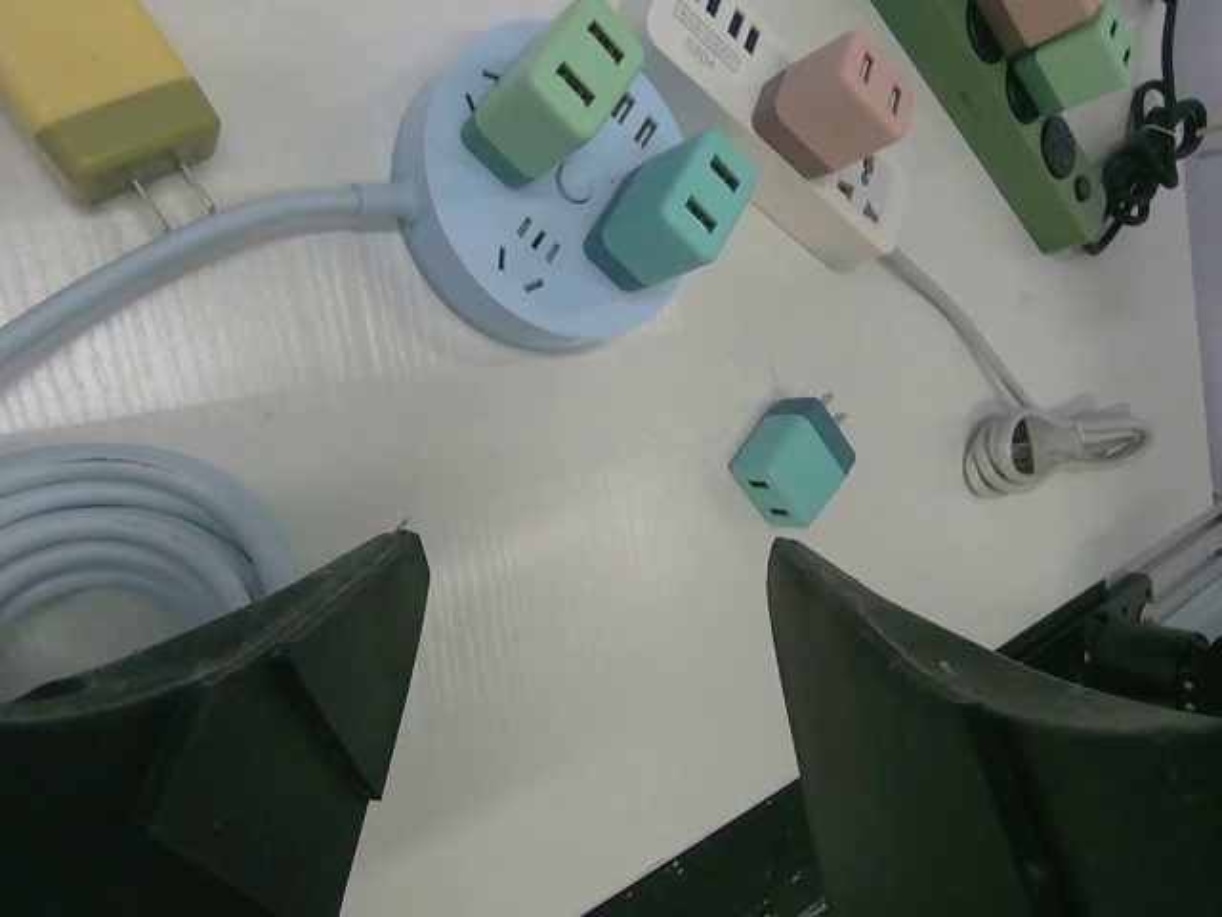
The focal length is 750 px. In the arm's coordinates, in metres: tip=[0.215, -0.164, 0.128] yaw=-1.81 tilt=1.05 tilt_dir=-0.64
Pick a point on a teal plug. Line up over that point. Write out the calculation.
Teal plug: pixel (673, 214)
Going straight down, the gripper lands at: (405, 522)
Error right in the picture ≈ 0.054 m
Error up in the picture ≈ 0.092 m
Picture right, in the arm's axes = (cos(yaw), sin(yaw)) = (cos(-1.81), sin(-1.81)) = (-0.237, -0.972)
Picture up, in the arm's axes = (-sin(yaw), cos(yaw)) = (0.972, -0.237)
Move = error right · picture right + error up · picture up = 0.054 · (-0.237, -0.972) + 0.092 · (0.972, -0.237) = (0.077, -0.074) m
Goal = tip + move = (0.215, -0.164) + (0.077, -0.074) = (0.292, -0.238) m
Length of the move = √(0.077² + (-0.074)²) = 0.107 m
Lined up to begin with (within 0.02 m)? 0.107 ≥ 0.02, so no
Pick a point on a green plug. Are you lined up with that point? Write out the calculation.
Green plug: pixel (548, 104)
Going straight down, the gripper lands at: (405, 522)
Error right in the picture ≈ 0.012 m
Error up in the picture ≈ 0.114 m
Picture right, in the arm's axes = (cos(yaw), sin(yaw)) = (cos(-1.81), sin(-1.81)) = (-0.237, -0.972)
Picture up, in the arm's axes = (-sin(yaw), cos(yaw)) = (0.972, -0.237)
Move = error right · picture right + error up · picture up = 0.012 · (-0.237, -0.972) + 0.114 · (0.972, -0.237) = (0.108, -0.039) m
Goal = tip + move = (0.215, -0.164) + (0.108, -0.039) = (0.323, -0.203) m
Length of the move = √(0.108² + (-0.039)²) = 0.115 m
Lined up (within 0.02 m)? 0.115 ≥ 0.02, so no
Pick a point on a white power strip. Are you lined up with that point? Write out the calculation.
White power strip: pixel (715, 52)
Going straight down, the gripper lands at: (405, 522)
Error right in the picture ≈ 0.106 m
Error up in the picture ≈ 0.181 m
Picture right, in the arm's axes = (cos(yaw), sin(yaw)) = (cos(-1.81), sin(-1.81)) = (-0.237, -0.972)
Picture up, in the arm's axes = (-sin(yaw), cos(yaw)) = (0.972, -0.237)
Move = error right · picture right + error up · picture up = 0.106 · (-0.237, -0.972) + 0.181 · (0.972, -0.237) = (0.151, -0.146) m
Goal = tip + move = (0.215, -0.164) + (0.151, -0.146) = (0.366, -0.310) m
Length of the move = √(0.151² + (-0.146)²) = 0.210 m
Lined up (within 0.02 m)? 0.210 ≥ 0.02, so no
